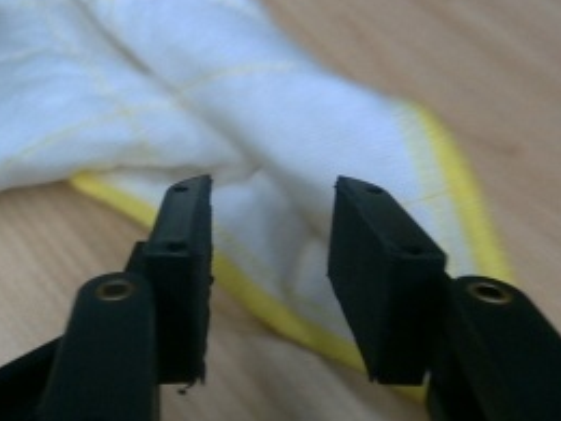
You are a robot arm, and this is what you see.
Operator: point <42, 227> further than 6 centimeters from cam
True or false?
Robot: true
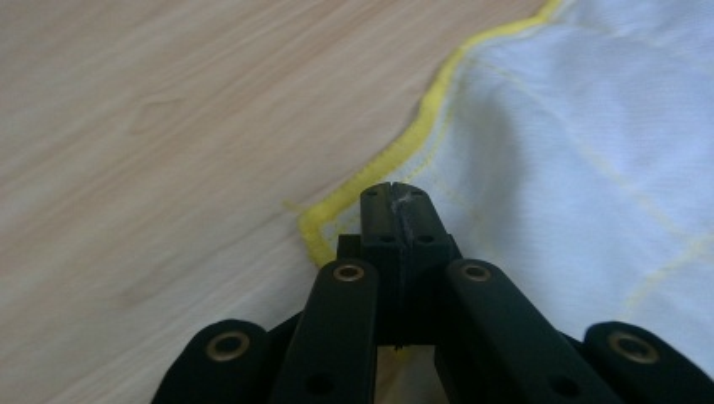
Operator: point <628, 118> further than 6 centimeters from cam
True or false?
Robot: true
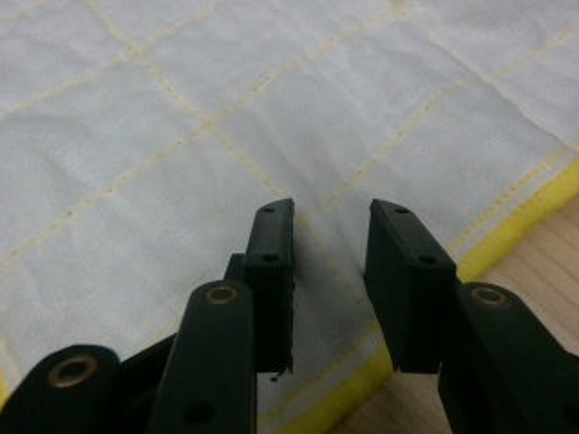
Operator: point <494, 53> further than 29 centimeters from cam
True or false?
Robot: false
